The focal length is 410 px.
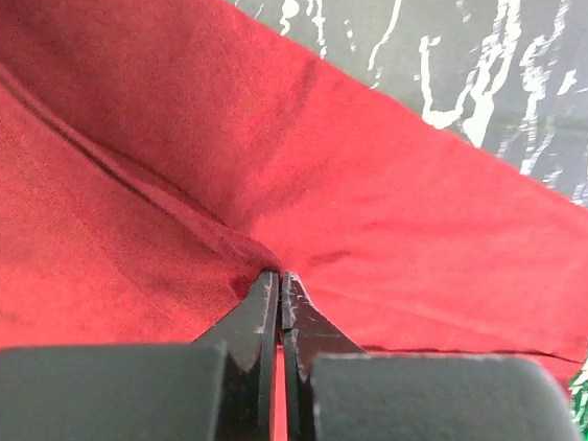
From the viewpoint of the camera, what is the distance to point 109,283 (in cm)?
15.8

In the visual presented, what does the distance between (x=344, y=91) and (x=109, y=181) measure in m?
0.112

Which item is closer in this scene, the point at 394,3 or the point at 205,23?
the point at 205,23

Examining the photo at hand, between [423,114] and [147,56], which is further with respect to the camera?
[423,114]

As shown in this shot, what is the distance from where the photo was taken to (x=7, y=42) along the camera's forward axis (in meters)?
0.128

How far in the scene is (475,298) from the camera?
292 millimetres

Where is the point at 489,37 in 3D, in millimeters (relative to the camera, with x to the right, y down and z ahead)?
(113, -106, 237)

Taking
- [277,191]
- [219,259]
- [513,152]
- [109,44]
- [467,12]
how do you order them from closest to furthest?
[109,44], [219,259], [277,191], [467,12], [513,152]

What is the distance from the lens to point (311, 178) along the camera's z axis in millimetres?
198

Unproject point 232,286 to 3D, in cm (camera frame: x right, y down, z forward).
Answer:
(-2.6, 2.8, 17.0)

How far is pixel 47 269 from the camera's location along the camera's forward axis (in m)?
0.149

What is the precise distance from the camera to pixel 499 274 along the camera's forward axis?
29.7cm

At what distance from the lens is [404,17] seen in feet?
0.681

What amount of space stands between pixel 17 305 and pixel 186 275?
0.207 feet

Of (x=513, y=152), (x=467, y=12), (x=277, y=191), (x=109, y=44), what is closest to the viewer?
(x=109, y=44)

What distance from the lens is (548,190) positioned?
0.296 metres

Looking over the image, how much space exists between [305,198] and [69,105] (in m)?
0.107

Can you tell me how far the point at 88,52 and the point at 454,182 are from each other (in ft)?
0.669

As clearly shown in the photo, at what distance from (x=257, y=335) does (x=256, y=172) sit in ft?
0.356

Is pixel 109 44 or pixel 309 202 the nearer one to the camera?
pixel 109 44

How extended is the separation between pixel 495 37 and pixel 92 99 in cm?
22.2

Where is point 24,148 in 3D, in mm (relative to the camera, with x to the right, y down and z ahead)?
(-92, -24, 136)

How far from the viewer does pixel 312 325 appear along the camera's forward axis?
0.305 feet
